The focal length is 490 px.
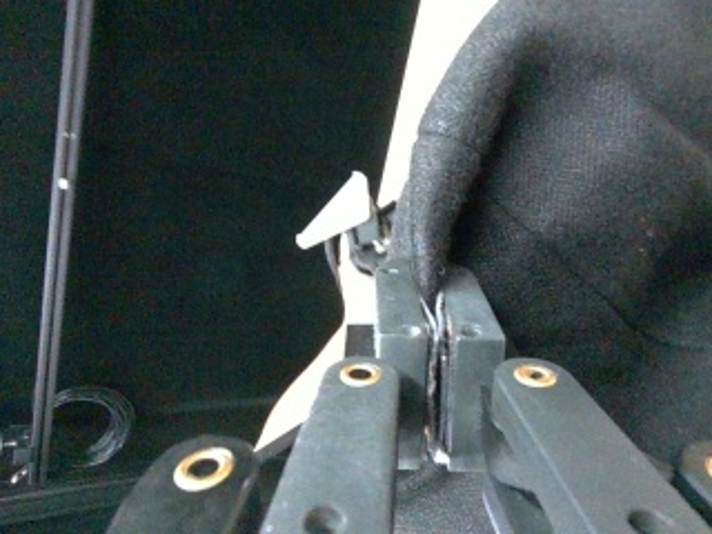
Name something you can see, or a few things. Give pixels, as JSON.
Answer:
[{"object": "black cloth", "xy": [628, 167]}]

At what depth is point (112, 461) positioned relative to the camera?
127.1 centimetres

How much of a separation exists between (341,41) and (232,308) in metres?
0.730

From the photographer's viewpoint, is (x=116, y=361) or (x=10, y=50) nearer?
(x=10, y=50)

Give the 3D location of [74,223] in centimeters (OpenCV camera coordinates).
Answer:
(-61.8, -9.5, 108.6)

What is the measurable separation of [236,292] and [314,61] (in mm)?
615

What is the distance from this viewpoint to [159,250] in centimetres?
117.7

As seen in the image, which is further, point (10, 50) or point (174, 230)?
point (174, 230)

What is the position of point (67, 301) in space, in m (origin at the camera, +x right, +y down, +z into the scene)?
(-0.662, 0.080, 1.139)

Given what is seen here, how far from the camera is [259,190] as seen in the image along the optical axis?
1.218m

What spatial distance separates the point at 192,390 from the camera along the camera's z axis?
1347 mm

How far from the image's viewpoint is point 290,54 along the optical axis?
113.5 centimetres

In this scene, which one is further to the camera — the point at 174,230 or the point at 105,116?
the point at 174,230

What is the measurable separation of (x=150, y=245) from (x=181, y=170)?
0.196 metres

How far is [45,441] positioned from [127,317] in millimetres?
342

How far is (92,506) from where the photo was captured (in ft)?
3.863

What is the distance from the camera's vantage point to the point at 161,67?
104.6 centimetres

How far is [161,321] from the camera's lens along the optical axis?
4.082ft
